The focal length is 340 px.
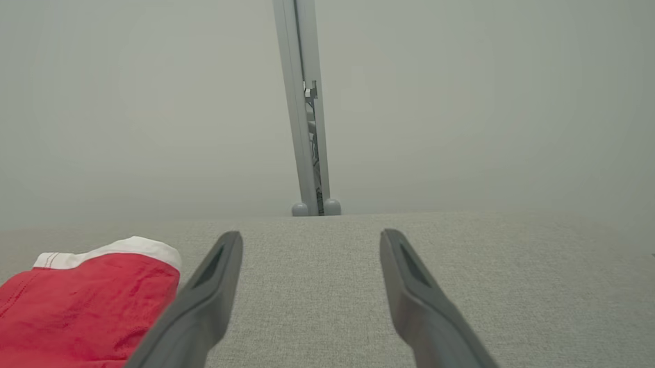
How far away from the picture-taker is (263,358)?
258 mm

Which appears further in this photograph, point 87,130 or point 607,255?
point 87,130

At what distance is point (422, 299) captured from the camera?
80 mm

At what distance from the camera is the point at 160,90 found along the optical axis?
69.8 cm

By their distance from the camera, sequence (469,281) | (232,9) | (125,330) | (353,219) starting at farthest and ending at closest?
(232,9)
(353,219)
(469,281)
(125,330)

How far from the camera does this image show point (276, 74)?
0.676 m

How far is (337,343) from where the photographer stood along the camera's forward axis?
26.7 centimetres

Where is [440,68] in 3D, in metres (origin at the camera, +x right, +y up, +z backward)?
(0.204, 0.210, -0.654)

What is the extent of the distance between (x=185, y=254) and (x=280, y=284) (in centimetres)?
13.6

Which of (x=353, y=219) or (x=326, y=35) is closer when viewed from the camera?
(x=353, y=219)

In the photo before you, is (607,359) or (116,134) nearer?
(607,359)

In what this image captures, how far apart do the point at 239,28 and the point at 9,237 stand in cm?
53.1

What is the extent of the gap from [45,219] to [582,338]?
1.100 metres

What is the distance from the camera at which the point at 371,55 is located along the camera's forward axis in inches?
25.86

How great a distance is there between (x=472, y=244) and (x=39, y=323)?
0.411 m

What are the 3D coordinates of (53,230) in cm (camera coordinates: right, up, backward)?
(-43.7, -7.4, -51.0)

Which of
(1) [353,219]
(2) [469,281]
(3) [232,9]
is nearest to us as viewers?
(2) [469,281]

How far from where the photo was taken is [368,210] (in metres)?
0.785

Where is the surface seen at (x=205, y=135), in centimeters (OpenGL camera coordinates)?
(-26.1, 10.5, -73.0)

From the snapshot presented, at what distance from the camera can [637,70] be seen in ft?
2.050

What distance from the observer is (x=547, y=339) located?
0.261 metres

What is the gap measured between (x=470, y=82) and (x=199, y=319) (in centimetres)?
68.9

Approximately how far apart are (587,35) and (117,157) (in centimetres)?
95.3
